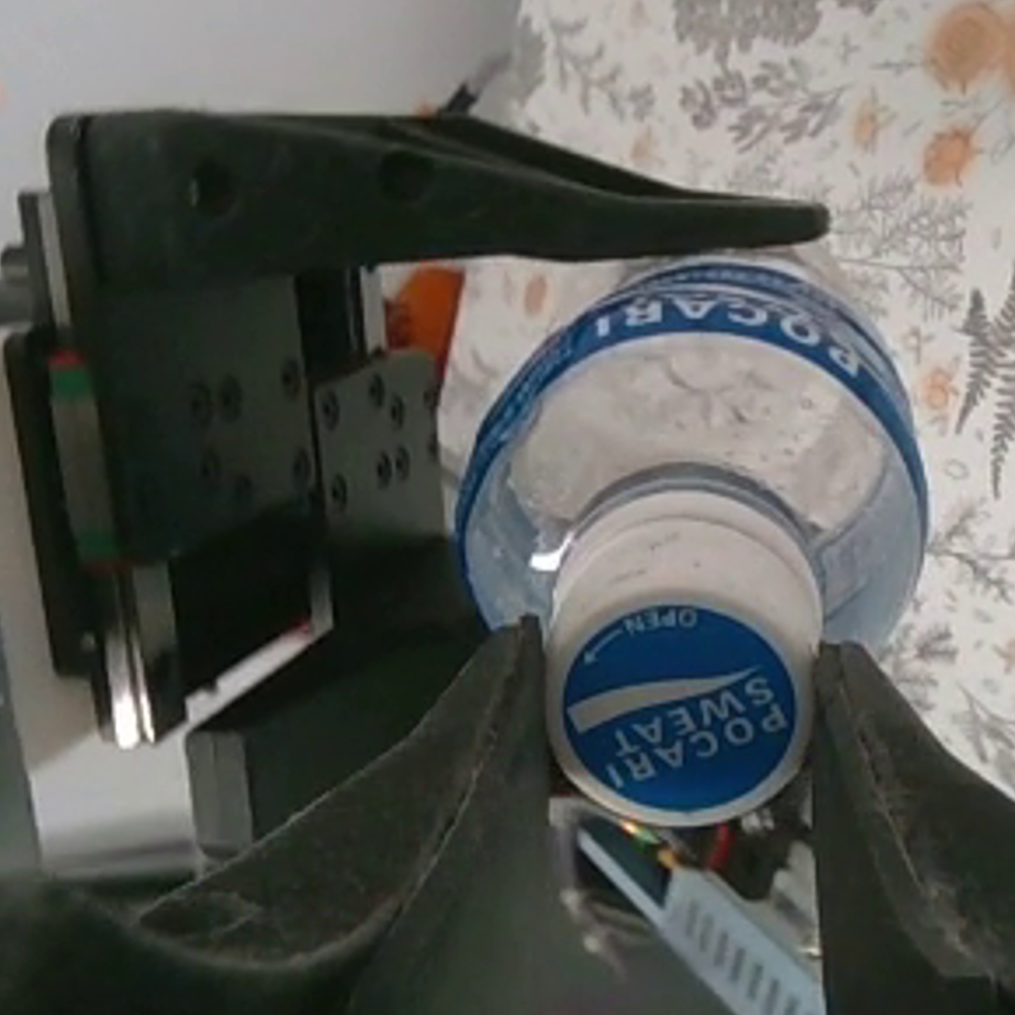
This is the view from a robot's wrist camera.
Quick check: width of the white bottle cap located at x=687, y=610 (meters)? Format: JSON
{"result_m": 0.027}
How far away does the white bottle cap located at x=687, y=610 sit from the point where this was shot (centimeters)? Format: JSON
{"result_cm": 13.8}
